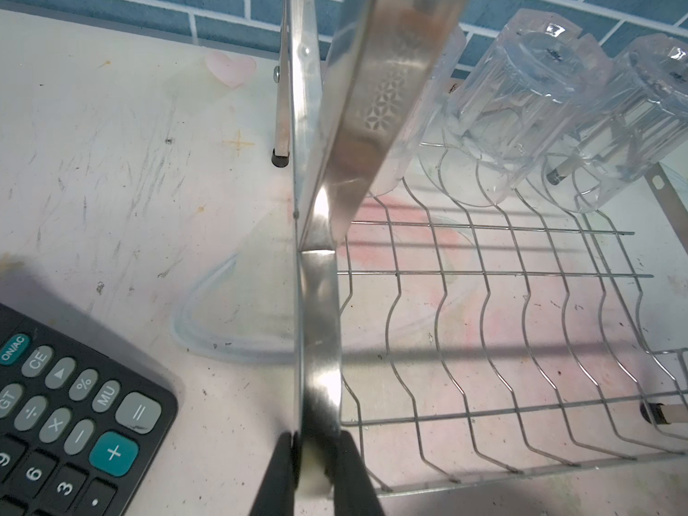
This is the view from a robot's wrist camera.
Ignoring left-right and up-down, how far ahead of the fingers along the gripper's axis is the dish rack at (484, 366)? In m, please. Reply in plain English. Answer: Projected onto the approach axis, the distance from the fingertips to the dish rack at (484, 366) comes to 0.126 meters.
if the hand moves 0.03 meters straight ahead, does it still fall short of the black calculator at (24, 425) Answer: Yes
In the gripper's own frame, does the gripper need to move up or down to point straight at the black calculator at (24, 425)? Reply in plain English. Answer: In the gripper's own frame, the vertical direction toward the black calculator at (24, 425) is down.
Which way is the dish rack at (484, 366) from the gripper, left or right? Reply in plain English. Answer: Relative to the gripper, the dish rack at (484, 366) is on the right.
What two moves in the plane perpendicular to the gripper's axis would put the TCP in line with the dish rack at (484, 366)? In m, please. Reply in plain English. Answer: To center the dish rack at (484, 366) on the tool axis, the gripper moves 0.141 meters right and 0.090 meters down.
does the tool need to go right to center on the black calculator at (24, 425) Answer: No
